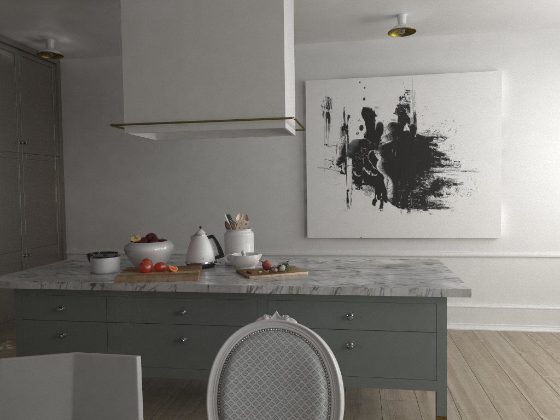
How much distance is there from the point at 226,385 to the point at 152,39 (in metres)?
2.03

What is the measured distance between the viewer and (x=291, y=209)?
13.6ft

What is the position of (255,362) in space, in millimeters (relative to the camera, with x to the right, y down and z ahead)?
(-65, 396, 1262)

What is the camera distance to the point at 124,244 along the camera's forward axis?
442 cm

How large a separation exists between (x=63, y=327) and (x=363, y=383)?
1.54m

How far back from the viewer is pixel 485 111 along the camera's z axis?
3.83 meters

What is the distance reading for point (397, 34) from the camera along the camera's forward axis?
3511 millimetres

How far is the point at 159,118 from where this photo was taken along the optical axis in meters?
2.65

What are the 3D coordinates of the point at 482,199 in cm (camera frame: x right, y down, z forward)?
(161, -8, 386)

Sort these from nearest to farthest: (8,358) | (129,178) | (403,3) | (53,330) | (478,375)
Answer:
(8,358)
(53,330)
(478,375)
(403,3)
(129,178)

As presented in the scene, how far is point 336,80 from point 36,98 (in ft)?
8.38

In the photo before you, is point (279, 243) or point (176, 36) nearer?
point (176, 36)

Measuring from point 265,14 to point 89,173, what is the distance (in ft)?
8.62

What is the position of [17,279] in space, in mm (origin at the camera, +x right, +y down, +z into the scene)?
(-1332, 354, 2463)

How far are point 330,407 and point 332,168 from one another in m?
2.97

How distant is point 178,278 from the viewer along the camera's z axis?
2.36 metres

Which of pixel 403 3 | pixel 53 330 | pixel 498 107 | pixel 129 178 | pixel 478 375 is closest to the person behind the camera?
pixel 53 330

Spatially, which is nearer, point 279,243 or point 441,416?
point 441,416

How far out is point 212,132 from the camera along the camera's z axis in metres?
3.00

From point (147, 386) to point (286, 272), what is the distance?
46.0 inches

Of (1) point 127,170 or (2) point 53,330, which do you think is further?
(1) point 127,170

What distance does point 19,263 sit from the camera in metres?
3.93

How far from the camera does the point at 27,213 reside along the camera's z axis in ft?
13.2
